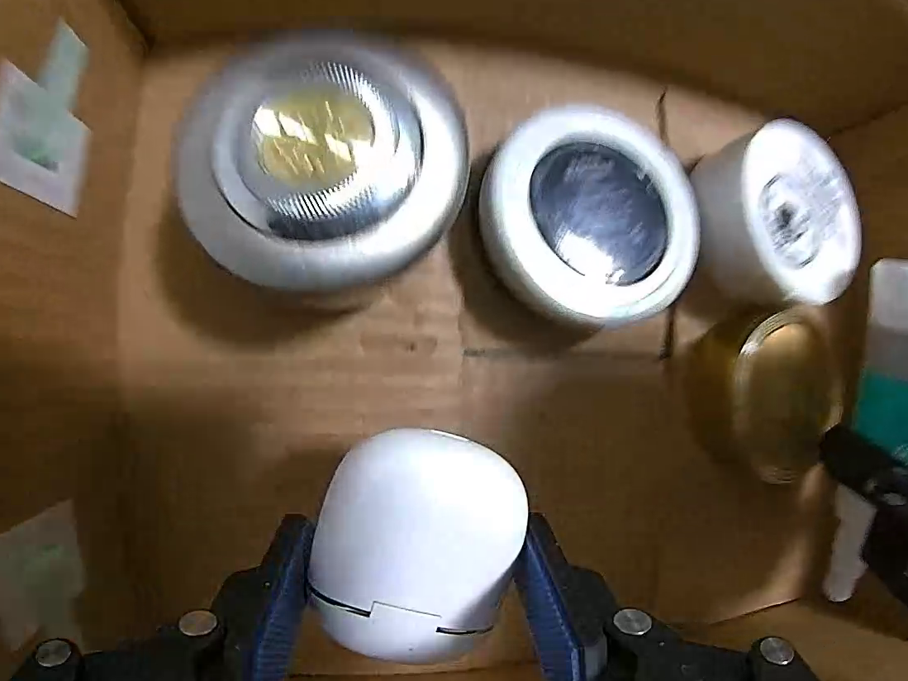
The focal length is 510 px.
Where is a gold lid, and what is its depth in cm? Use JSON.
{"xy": [767, 393], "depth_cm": 14.1}
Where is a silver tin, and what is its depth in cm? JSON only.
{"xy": [320, 160], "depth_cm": 9.9}
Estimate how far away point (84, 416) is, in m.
0.13
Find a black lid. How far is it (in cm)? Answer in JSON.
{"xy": [590, 216], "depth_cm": 13.6}
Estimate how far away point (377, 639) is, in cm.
9.5
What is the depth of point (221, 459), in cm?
15.4
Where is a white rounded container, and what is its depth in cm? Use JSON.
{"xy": [420, 540], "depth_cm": 9.5}
